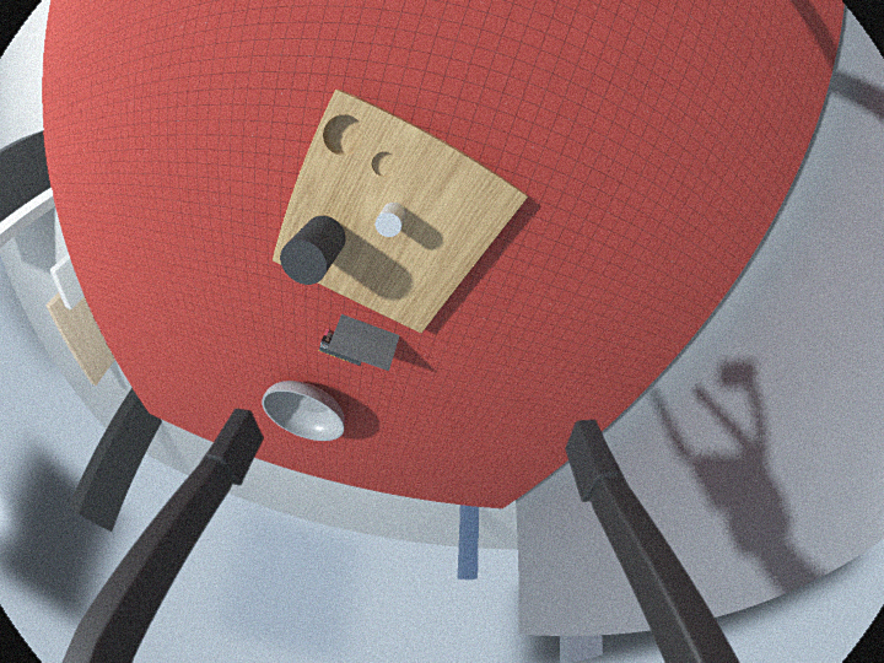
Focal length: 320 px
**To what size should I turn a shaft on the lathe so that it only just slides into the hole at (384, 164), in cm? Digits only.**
2.4

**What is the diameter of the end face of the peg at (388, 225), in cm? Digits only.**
2.3

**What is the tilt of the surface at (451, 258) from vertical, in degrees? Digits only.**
90

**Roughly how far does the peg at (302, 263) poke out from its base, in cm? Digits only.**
5.7

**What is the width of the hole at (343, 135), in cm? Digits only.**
3.9

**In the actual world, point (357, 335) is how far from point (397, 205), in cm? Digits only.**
17.8

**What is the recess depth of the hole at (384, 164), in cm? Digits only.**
0.5

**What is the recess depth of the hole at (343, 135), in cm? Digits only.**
1.2

